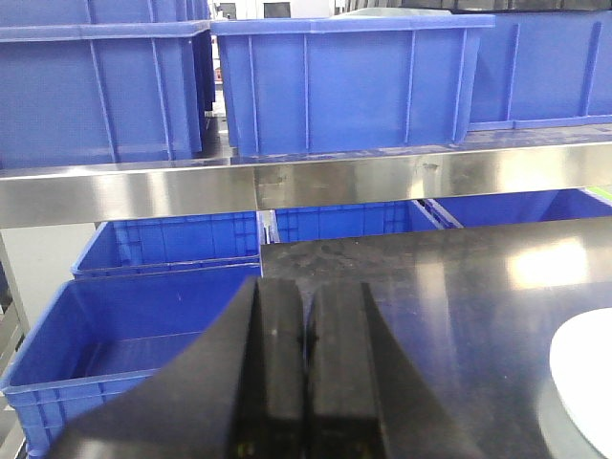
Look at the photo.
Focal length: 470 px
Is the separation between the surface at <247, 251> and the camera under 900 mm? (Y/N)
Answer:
N
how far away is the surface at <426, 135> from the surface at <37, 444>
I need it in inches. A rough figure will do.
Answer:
About 30 in, straight-line.
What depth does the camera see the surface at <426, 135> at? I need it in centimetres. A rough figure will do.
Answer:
Around 63 cm.
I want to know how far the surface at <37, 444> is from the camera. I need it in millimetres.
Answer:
Close to 757 mm.
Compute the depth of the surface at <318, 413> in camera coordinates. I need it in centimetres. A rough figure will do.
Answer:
Its depth is about 7 cm.
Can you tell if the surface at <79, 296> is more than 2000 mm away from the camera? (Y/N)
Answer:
N
